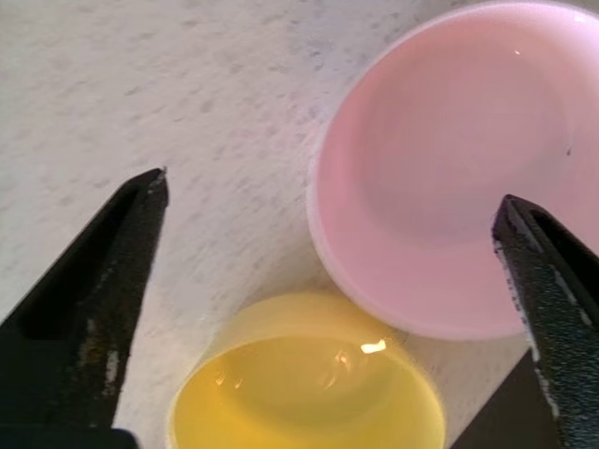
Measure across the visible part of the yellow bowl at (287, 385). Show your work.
True span: about 11.3 cm
Endpoints: (186, 382), (435, 391)
Span in pixels = sqrt((435 - 186)^2 + (391 - 382)^2) = 249 px
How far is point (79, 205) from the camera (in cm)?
23.3
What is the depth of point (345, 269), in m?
0.22
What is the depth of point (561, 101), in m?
0.21
